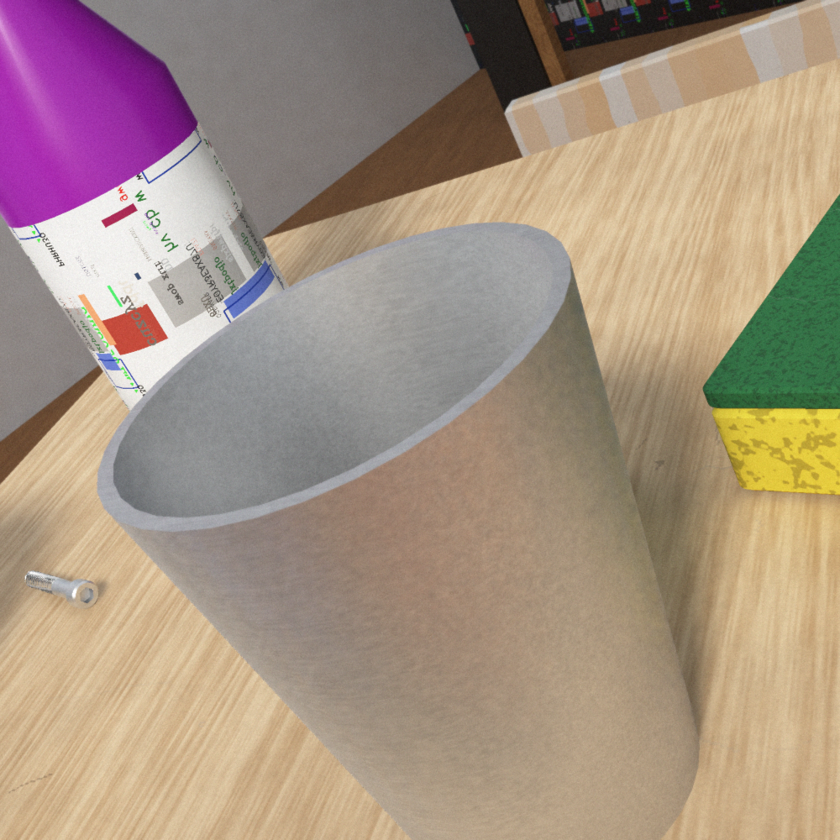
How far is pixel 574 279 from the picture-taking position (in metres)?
0.189

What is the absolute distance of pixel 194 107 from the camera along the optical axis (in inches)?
129.54

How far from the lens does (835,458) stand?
26.7 cm

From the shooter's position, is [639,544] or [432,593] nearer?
[432,593]

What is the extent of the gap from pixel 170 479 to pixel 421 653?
0.063m

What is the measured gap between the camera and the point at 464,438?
0.164m

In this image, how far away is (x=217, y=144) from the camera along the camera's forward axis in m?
3.347

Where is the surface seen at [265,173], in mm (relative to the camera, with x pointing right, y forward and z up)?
(-444, 3457, 706)

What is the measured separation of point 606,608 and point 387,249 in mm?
81

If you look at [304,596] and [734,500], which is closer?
[304,596]

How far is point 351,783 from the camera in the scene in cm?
26.8

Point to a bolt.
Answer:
(65,589)

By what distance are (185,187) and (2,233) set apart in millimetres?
2811

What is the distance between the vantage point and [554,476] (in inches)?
7.00

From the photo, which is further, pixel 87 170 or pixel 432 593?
pixel 87 170

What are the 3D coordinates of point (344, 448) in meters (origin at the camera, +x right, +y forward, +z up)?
(-0.015, 0.244, -0.006)

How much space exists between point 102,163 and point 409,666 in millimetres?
202

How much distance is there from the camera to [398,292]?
9.19 inches
